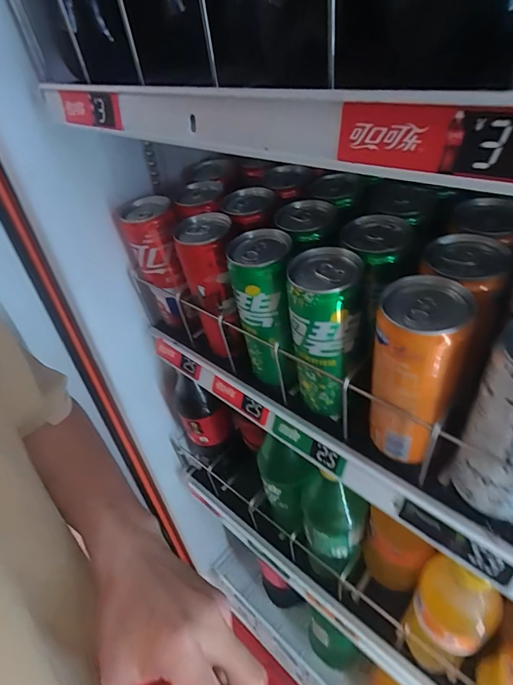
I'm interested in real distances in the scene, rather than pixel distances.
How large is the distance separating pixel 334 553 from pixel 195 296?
0.317 m

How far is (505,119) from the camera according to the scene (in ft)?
0.387

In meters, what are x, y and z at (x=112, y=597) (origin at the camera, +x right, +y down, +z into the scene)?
(-0.107, 0.190, 0.291)

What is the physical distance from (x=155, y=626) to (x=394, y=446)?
20.8cm

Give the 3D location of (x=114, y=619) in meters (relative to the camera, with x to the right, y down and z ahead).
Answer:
(-0.100, 0.196, 0.276)

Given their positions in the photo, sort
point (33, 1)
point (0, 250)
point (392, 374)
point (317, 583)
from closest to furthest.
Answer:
1. point (392, 374)
2. point (33, 1)
3. point (0, 250)
4. point (317, 583)

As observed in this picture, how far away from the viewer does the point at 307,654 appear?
2.422 ft

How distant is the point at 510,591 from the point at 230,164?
0.456 m

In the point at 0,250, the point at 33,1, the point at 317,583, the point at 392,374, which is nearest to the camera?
the point at 392,374

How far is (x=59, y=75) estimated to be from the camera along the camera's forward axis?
1.025ft

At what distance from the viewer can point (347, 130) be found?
0.522 feet

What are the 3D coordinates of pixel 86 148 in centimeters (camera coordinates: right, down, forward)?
(-16.2, -18.4, 37.0)

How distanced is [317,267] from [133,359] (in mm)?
373

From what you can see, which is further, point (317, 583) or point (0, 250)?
point (317, 583)

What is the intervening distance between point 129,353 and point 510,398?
1.563 ft

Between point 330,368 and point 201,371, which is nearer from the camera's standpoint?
point 330,368

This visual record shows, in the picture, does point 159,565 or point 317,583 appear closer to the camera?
point 159,565

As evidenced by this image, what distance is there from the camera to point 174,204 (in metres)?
0.396

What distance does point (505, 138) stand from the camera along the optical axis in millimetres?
122

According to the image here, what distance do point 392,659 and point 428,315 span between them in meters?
0.447

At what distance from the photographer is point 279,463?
43.4cm

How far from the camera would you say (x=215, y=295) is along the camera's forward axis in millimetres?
366

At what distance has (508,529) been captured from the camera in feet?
0.891
